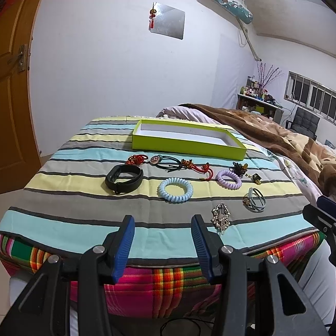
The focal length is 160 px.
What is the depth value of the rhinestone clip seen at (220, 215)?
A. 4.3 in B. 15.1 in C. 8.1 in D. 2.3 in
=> C.
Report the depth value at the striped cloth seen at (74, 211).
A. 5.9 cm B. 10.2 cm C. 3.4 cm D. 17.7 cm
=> D.
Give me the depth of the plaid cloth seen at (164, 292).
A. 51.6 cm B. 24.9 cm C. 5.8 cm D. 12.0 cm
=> D.
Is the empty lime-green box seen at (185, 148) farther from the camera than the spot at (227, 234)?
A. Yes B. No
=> A.
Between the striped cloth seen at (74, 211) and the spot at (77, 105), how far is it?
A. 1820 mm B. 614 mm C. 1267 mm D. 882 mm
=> C.
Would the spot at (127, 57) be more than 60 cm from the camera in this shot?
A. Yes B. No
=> A.
